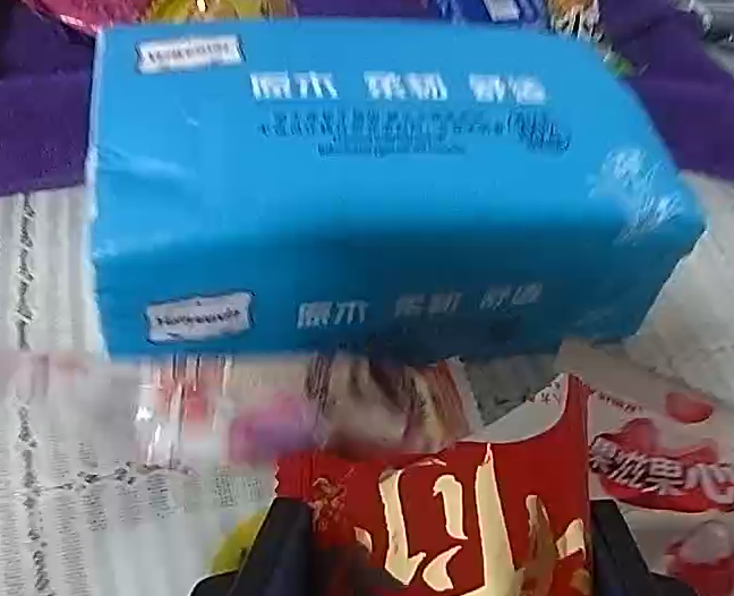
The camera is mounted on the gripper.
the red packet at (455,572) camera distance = 3.6 inches
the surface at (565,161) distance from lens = 6.4 inches
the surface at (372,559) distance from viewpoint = 3.8 inches
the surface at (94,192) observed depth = 5.4 inches
